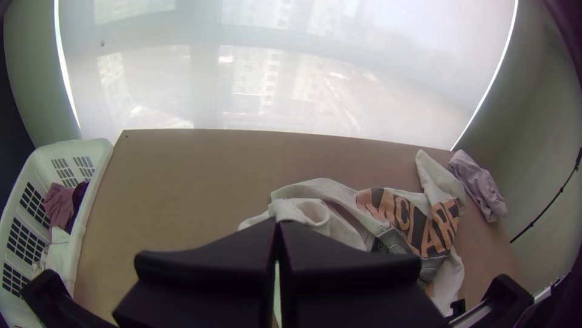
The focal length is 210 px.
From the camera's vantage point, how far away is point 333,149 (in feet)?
1.571

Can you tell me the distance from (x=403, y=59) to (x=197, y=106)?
73.2 centimetres

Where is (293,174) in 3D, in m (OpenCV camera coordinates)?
(0.034, 0.012, 0.405)

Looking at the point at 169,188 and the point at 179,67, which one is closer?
the point at 169,188

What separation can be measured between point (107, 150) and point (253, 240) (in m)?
0.463

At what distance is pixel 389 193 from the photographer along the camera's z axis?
364 mm

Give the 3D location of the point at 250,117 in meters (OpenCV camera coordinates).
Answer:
(-0.089, -0.172, 0.695)

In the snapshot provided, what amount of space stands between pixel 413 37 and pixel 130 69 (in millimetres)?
930

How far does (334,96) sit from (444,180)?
0.445 meters

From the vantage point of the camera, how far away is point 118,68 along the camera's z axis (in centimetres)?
45.9

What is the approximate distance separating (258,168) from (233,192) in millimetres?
73

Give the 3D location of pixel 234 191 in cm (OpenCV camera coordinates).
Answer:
(-7.1, 4.0, 35.5)

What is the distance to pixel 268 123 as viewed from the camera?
0.725 meters

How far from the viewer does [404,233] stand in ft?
1.012

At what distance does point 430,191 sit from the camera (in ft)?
1.277

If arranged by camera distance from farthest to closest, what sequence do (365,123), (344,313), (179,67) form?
(365,123) > (179,67) > (344,313)

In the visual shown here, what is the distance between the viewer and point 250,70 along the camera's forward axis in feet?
1.869

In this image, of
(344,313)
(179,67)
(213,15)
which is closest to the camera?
(344,313)

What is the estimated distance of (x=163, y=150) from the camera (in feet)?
1.275

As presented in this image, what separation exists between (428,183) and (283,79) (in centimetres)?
51.0

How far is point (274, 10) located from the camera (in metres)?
0.438

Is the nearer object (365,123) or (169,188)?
(169,188)
